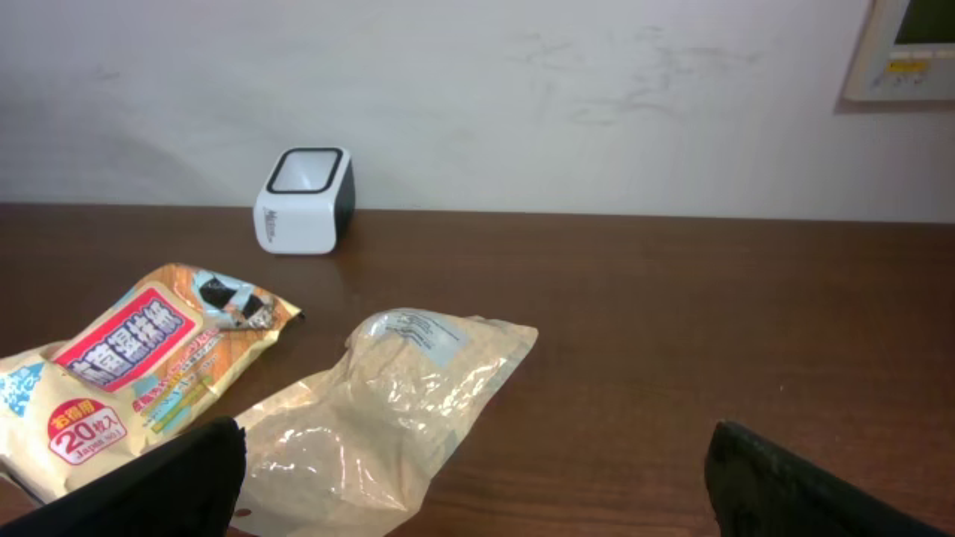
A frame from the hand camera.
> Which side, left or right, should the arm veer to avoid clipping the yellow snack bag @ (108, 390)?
Right.
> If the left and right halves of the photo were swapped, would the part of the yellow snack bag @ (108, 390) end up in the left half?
No.
